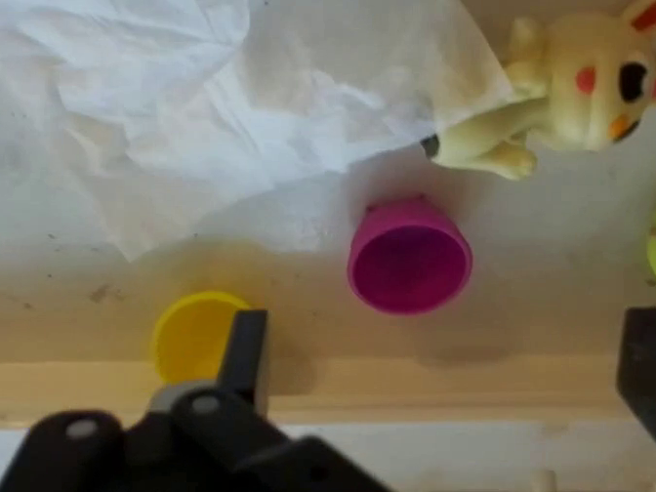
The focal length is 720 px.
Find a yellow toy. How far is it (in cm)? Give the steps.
Position in the image: (587, 77)
Endpoints: (564, 16), (610, 144)
Apparent span = sqrt((610 - 564)**2 + (144 - 16)**2) = 136 px
True span ~ 5.3 cm
Distance = focal length * true span / apparent span = 720 * 5.3 / 136 = 28.1 cm
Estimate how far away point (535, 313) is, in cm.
41.8
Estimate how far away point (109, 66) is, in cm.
31.2
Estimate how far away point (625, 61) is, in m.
0.274
